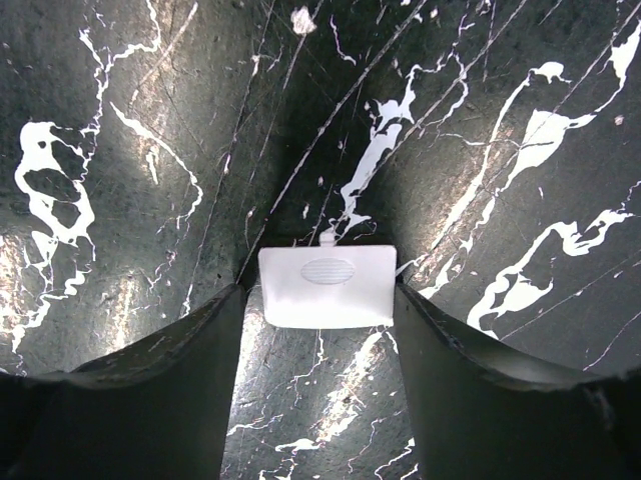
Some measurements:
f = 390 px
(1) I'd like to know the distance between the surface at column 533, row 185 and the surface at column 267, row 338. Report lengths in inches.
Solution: approximately 4.5 in
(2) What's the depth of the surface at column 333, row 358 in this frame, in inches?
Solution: approximately 6.7 in
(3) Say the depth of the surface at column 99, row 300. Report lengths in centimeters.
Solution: approximately 15.5 cm
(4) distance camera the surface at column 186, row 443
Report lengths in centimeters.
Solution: approximately 8.3 cm
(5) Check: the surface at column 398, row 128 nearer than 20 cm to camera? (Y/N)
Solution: Y
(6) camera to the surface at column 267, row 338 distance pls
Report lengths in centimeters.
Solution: approximately 16.4 cm
